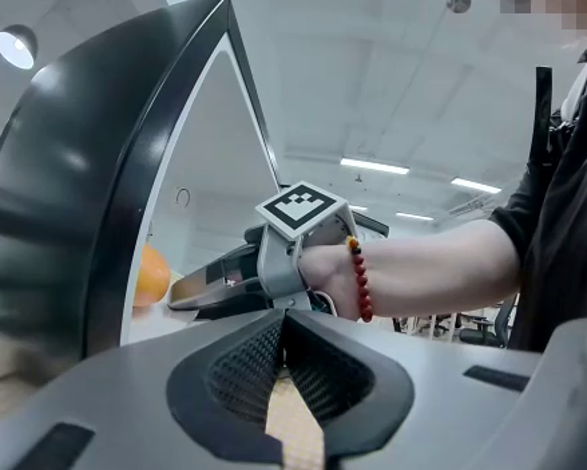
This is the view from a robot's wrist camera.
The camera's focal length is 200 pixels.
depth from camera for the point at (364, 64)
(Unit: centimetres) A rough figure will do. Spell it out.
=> Two hundred seven centimetres.
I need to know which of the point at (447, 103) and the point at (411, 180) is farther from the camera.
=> The point at (411, 180).
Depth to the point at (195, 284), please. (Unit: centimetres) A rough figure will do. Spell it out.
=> Eighteen centimetres.
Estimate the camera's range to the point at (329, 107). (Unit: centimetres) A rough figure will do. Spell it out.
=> Two hundred ninety-three centimetres.
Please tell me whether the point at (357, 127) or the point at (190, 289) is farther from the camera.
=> The point at (357, 127).
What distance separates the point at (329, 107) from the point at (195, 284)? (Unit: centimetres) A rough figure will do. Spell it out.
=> Three hundred fifty-seven centimetres.
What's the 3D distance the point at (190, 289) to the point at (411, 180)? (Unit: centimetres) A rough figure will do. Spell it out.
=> Five hundred twenty-nine centimetres.
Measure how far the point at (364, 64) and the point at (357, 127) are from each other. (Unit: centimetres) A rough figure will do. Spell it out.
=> One hundred twenty-five centimetres.
